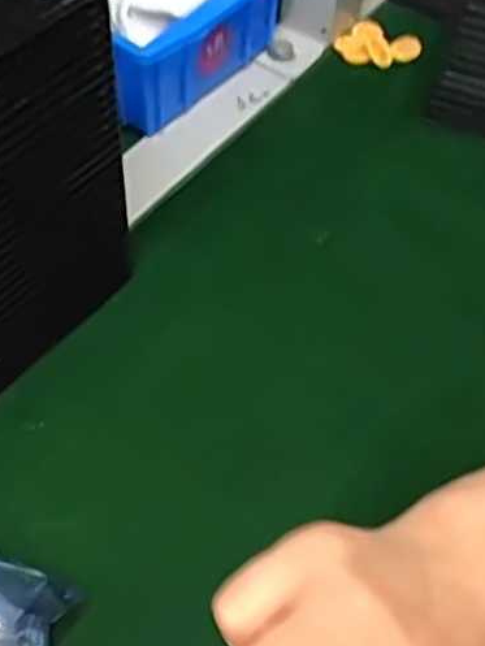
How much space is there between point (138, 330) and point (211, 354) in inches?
1.60

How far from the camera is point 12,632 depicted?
0.986ft

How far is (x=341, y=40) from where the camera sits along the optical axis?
577mm

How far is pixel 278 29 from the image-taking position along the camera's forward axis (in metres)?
0.57

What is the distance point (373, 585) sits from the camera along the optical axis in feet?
0.72

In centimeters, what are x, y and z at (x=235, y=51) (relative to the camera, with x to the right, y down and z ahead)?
(-0.5, -17.2, 52.8)

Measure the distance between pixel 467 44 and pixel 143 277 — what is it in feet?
0.76

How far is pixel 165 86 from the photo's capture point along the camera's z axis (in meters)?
0.48

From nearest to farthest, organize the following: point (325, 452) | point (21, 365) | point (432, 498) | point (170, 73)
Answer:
point (432, 498), point (21, 365), point (325, 452), point (170, 73)

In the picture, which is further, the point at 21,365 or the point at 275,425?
the point at 275,425

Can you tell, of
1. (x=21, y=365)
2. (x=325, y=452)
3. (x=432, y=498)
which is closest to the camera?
(x=432, y=498)

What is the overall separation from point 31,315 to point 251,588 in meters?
0.21

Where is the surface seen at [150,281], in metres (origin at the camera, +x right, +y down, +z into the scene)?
(-0.050, -0.022, 0.428)

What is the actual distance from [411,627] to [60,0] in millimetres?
243

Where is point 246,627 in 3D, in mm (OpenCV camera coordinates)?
(1, 87, 217)

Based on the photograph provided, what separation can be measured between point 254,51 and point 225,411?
0.26 metres

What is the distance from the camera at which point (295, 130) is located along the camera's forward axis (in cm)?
49.6

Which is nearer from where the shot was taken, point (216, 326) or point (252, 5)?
point (216, 326)

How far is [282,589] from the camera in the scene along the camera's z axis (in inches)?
8.60

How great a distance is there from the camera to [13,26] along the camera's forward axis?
281 millimetres

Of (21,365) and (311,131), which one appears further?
(311,131)

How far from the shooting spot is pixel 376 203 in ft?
1.60

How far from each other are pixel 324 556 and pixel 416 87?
0.39m
